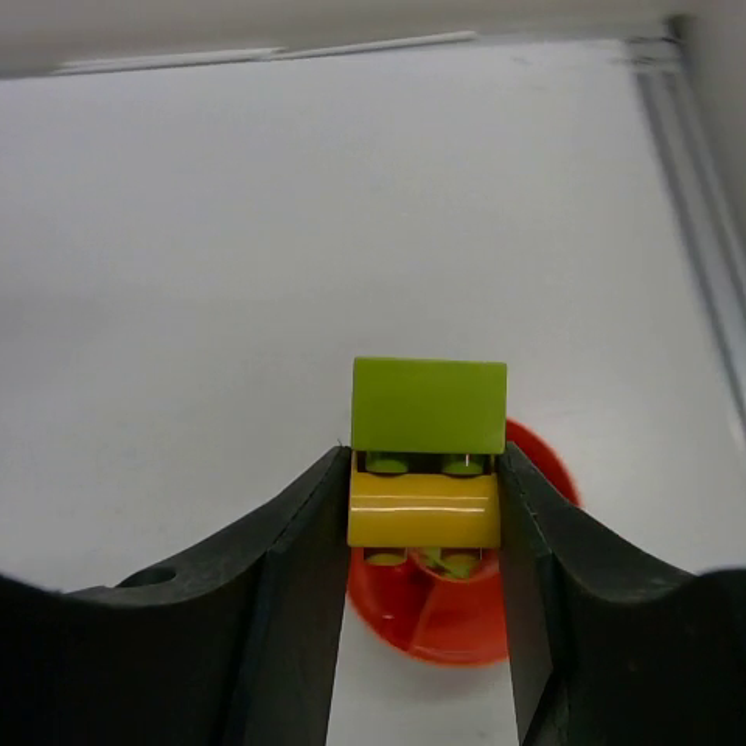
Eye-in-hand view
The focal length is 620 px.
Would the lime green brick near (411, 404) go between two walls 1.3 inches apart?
yes
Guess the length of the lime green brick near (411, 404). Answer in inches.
1.3 inches
